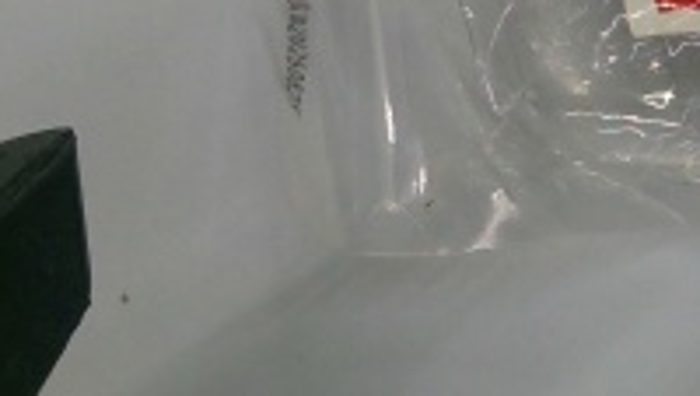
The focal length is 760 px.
Prompt: Could you work out the distance between the point at (519, 334) and the point at (442, 75) (mm)?
Response: 59 mm

Prompt: Tell me which of the point at (519, 334) and the point at (43, 43) is more distant from the lens.
Response: The point at (43, 43)

Prompt: Between the point at (43, 43) and the point at (127, 113), what's the distance (mm)?
Response: 29 mm

